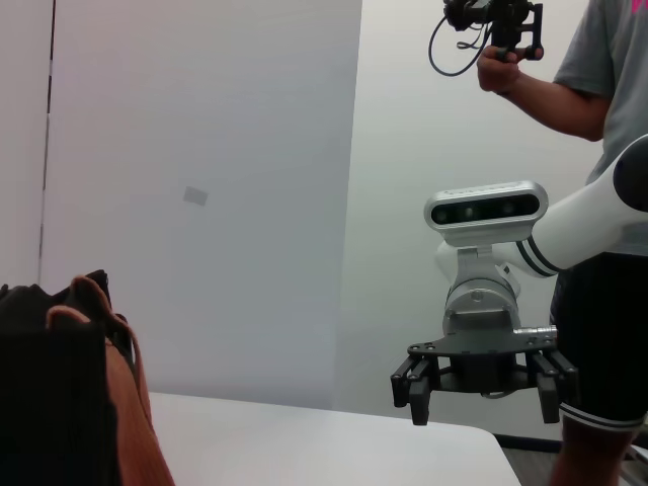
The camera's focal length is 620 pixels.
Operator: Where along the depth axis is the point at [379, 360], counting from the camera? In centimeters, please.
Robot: 221.7
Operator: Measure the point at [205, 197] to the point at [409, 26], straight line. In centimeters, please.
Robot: 161.2
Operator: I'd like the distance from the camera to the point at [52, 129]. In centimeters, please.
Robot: 81.1
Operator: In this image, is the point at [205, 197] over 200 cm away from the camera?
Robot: No.
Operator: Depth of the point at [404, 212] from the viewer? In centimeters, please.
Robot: 219.0
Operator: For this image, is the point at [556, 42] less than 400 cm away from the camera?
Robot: Yes.
